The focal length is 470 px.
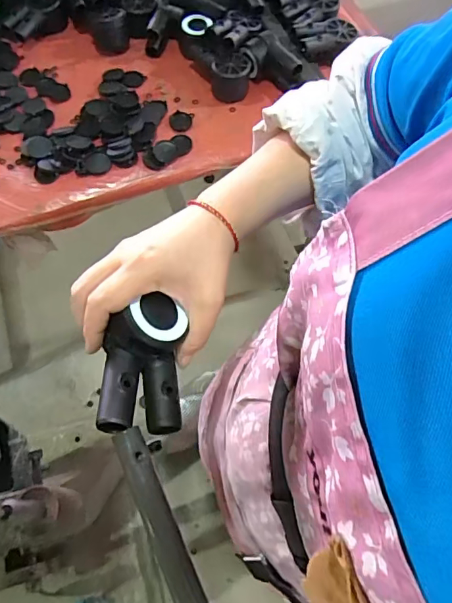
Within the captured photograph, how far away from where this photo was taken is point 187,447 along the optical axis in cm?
116.8

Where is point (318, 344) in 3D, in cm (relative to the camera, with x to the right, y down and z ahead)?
(4.5, 2.0, 23.5)

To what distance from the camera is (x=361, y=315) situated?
0.21 metres

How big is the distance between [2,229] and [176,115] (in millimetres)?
304

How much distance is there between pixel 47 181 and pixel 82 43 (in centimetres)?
28.2

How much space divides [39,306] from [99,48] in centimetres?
83.0

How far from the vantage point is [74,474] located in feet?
3.74

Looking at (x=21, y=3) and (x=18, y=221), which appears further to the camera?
(x=21, y=3)

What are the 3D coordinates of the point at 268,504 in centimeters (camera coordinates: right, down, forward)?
(3.3, 15.8, 38.5)

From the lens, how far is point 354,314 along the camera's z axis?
0.21m

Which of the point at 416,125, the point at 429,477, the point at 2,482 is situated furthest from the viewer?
the point at 2,482

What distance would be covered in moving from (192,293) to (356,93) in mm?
204

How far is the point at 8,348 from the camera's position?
4.481 feet

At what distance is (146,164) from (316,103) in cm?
33.5

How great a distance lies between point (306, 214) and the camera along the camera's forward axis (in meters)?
0.41

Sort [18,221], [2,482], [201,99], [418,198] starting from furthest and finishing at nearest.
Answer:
[201,99], [18,221], [2,482], [418,198]

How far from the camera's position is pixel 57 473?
3.711 ft

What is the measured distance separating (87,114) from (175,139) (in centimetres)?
14.5

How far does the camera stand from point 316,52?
710mm

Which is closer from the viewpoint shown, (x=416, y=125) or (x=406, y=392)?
(x=406, y=392)

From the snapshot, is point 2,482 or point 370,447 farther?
point 2,482

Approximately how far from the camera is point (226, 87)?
27.80 inches

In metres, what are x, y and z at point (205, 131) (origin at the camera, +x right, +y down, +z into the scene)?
(-0.031, -0.257, 0.687)
